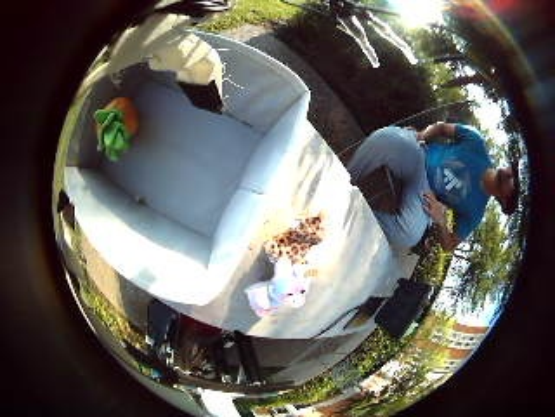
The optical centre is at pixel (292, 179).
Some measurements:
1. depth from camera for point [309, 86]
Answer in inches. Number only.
34.1
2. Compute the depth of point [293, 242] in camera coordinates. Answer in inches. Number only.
9.3
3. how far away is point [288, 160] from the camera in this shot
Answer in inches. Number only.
4.1
